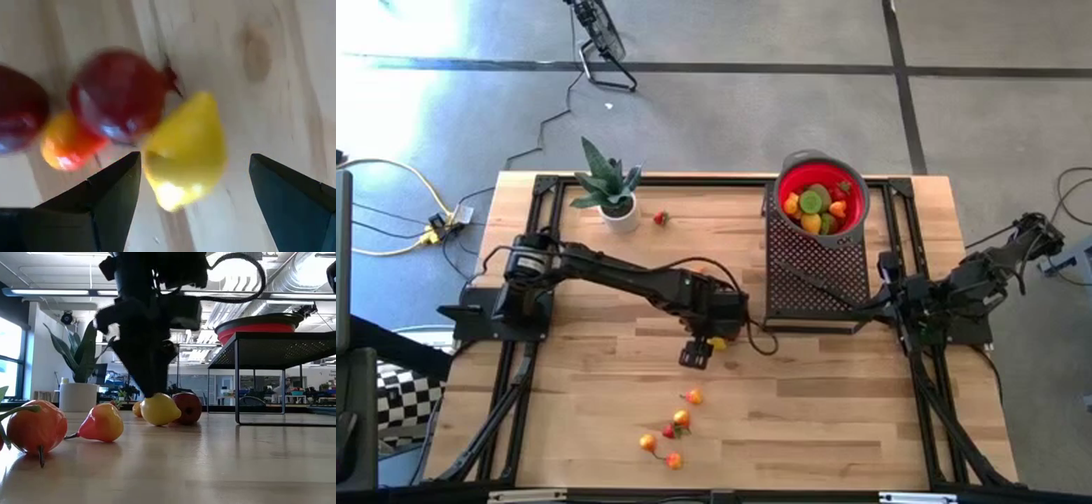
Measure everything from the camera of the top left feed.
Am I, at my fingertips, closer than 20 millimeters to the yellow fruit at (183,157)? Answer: Yep.
